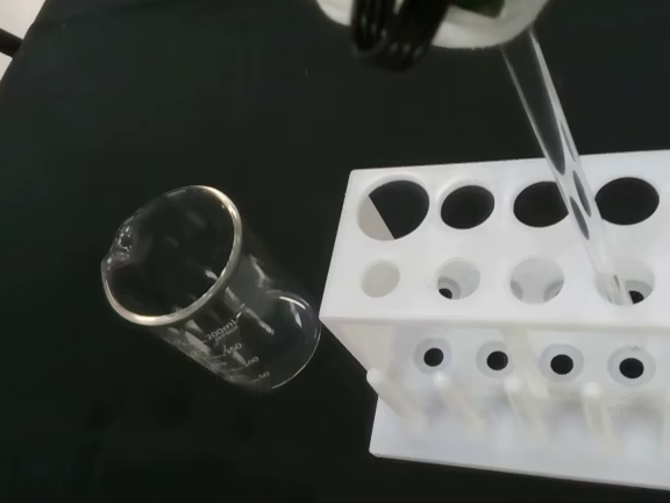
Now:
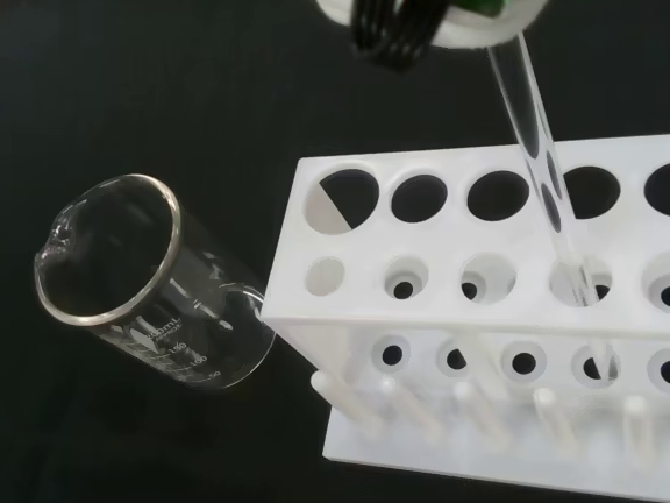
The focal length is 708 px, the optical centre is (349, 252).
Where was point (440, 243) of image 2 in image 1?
[489, 248]
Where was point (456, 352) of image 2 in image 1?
[497, 353]
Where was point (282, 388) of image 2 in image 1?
[326, 389]
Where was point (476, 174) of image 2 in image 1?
[521, 184]
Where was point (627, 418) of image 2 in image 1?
[668, 411]
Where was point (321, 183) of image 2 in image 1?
[371, 194]
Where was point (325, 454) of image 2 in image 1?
[371, 451]
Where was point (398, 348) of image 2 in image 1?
[439, 351]
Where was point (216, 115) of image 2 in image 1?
[256, 132]
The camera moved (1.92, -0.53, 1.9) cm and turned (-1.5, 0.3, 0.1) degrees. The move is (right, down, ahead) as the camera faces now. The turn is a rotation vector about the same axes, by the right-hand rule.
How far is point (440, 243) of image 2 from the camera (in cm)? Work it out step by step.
Match in image 1: (489, 248)
Lens distortion: small
Corrected for the turn = (489, 248) rotated by (1.5, -0.3, -0.1) degrees = (485, 229)
Shift in x = 485 - 440 = 45 px
Pixels from centre = 485 - 349 = 136 px
Depth = (focal length · move right - pixels from centre · move ahead) / shift = (708 · 1.92 - 136 · 1.9) / 45 = (1359.36 - 258.4) / 45 = 1100.96 / 45 = 24.5 cm
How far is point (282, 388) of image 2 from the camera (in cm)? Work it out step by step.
Match in image 1: (326, 389)
Lens distortion: small
Corrected for the turn = (326, 389) rotated by (1.5, -0.3, -0.1) degrees = (323, 370)
Shift in x = 323 - 282 = 41 px
Pixels from centre = 323 - 349 = -26 px
Depth = (focal length · move right - pixels from centre · move ahead) / shift = (708 · 1.92 - (-26) · 1.9) / 41 = (1359.36 - (-49.4)) / 41 = 1408.76 / 41 = 34.4 cm
